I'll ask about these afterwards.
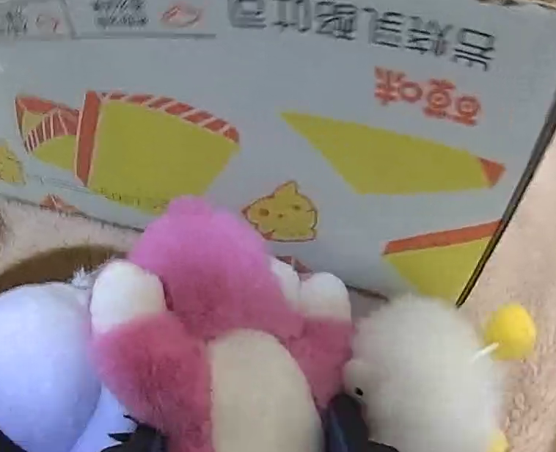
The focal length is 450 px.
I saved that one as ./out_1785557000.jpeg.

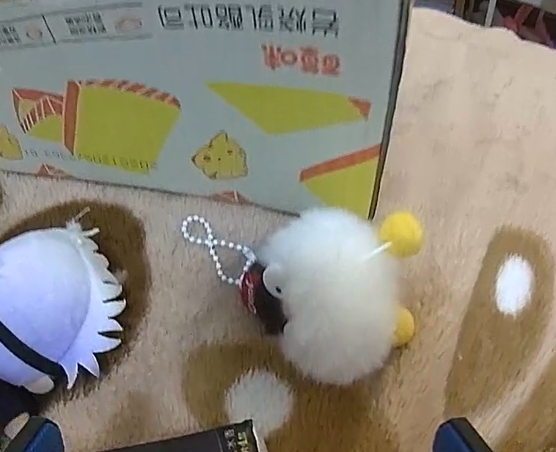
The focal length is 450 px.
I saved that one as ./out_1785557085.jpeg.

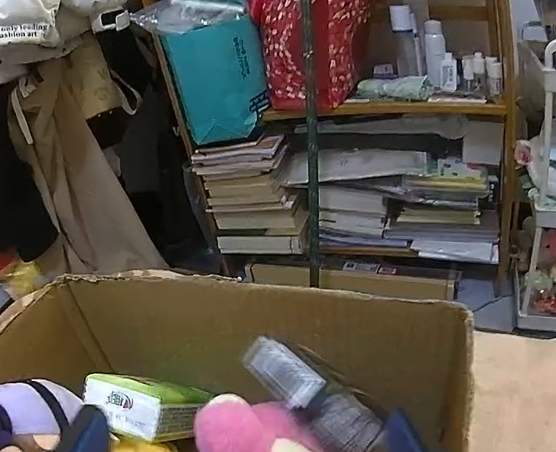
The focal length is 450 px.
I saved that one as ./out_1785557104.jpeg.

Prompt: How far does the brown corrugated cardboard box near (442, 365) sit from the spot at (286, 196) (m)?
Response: 0.791 m

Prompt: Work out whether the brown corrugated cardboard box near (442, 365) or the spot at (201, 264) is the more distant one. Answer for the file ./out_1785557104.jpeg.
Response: The spot at (201, 264)

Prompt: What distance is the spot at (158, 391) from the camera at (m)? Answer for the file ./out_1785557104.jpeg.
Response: 0.218 m

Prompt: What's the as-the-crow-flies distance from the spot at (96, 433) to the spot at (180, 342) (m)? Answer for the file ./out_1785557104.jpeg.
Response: 0.164 m

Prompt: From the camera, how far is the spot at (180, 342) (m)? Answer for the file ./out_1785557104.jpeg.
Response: 0.256 m

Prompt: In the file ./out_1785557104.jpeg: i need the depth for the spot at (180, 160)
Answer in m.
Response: 1.083 m

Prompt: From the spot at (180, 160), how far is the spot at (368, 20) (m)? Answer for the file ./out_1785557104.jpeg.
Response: 0.546 m

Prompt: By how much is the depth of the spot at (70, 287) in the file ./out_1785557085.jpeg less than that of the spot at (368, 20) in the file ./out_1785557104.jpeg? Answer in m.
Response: 0.692 m

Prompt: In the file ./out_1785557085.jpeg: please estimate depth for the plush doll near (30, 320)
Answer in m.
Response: 0.144 m

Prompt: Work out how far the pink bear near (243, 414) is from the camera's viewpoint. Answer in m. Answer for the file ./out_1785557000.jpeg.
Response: 0.092 m

